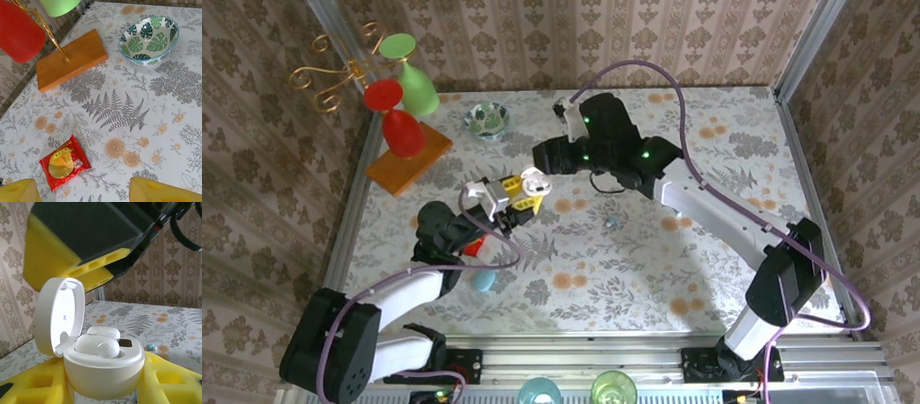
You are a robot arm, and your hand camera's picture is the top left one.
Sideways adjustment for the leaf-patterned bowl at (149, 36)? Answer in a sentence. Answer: I need to move sideways to line up with the leaf-patterned bowl at (149, 36), and the move is 16.2 cm right.
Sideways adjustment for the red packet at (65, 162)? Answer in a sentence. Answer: I need to move sideways to line up with the red packet at (65, 162), and the move is 3.2 cm left.
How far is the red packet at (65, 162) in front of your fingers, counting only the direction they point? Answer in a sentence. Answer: For the fingertips to be even with the red packet at (65, 162), the arm must advance 25.1 cm.
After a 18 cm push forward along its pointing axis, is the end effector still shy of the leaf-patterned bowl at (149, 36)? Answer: Yep.
